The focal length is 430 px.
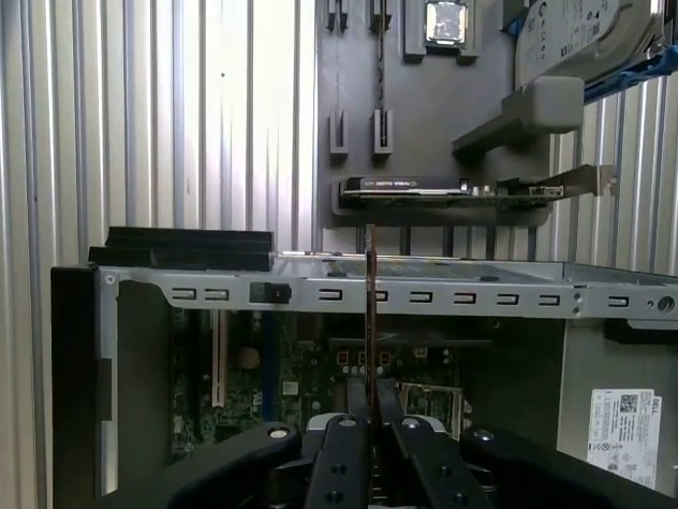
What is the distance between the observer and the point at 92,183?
13.95 inches

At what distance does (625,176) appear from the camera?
392 millimetres

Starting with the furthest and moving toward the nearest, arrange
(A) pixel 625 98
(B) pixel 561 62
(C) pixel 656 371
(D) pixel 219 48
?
(A) pixel 625 98, (D) pixel 219 48, (B) pixel 561 62, (C) pixel 656 371

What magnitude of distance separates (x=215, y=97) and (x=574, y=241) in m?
0.346

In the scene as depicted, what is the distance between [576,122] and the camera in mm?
236

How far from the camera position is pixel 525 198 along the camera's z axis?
30.2cm

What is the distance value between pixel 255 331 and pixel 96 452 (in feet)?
0.536

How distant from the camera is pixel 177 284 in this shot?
0.196 m

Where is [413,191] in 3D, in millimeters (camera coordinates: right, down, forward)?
(52, -44, 295)

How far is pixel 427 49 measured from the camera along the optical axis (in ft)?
1.175

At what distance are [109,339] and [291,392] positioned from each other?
0.629 ft

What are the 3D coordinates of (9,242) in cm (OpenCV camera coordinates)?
(-27.7, -1.0, 35.2)

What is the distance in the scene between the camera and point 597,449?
235 millimetres

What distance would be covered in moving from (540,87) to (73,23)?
14.23 inches

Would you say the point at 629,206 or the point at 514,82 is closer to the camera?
the point at 514,82

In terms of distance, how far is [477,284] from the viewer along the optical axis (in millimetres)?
209

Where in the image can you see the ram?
(371,289)

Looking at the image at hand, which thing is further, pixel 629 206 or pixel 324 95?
pixel 629 206
